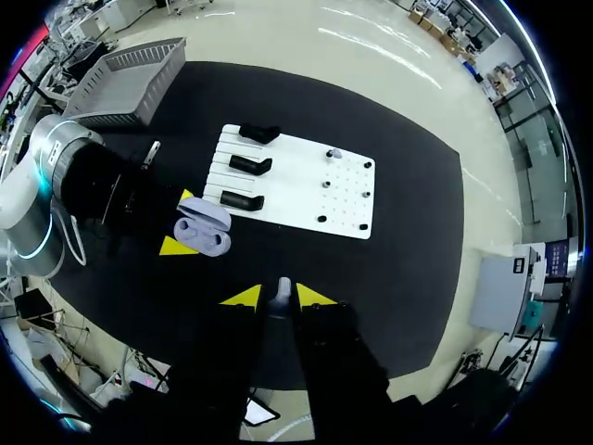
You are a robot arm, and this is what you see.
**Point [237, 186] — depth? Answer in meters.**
Approximately 0.308m.

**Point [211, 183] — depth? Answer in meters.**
Approximately 0.301m.

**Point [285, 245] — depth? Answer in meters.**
Approximately 0.315m.

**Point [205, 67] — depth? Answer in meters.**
Approximately 0.337m.

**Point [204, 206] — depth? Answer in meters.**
Approximately 0.148m.

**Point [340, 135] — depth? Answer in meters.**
Approximately 0.356m.

